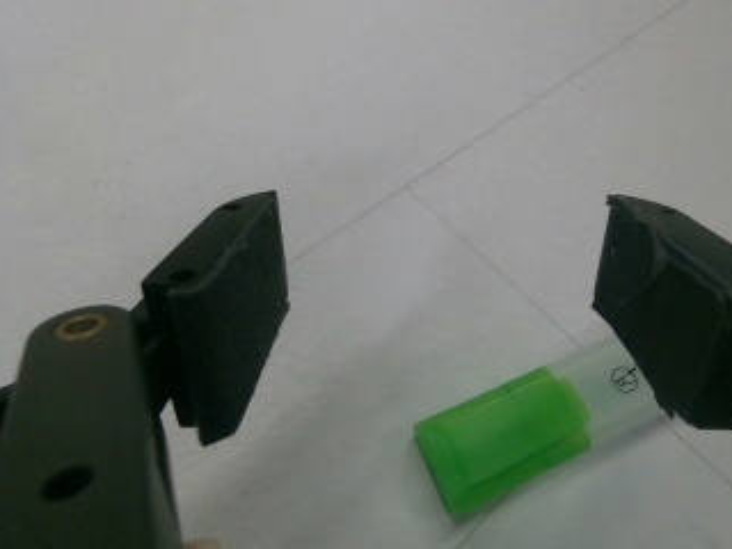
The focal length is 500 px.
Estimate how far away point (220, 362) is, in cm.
8.1
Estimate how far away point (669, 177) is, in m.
0.19
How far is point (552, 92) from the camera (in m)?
0.21
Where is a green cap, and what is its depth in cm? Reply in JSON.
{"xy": [504, 435], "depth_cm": 12.7}
